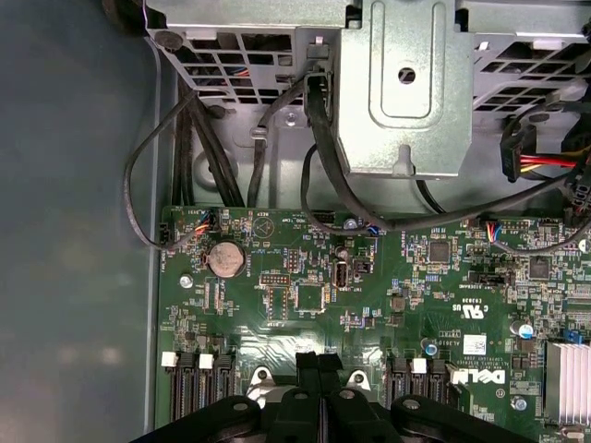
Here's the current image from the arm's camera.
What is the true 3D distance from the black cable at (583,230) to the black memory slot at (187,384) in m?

0.237

